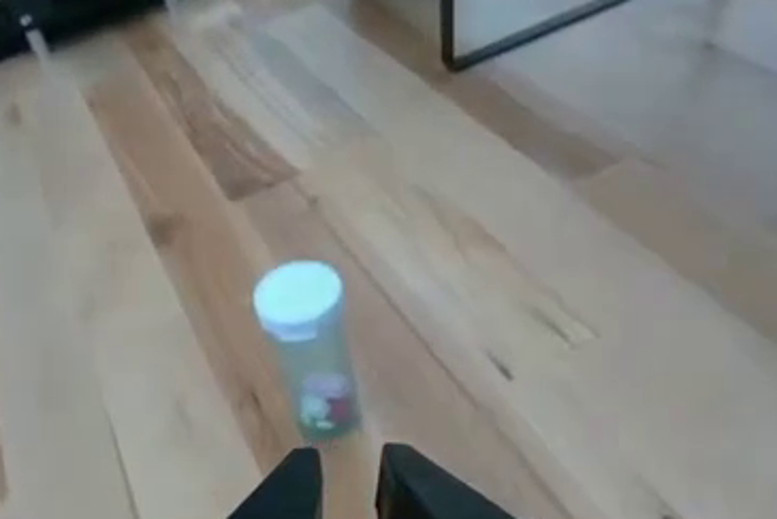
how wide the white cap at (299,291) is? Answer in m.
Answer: 0.026 m
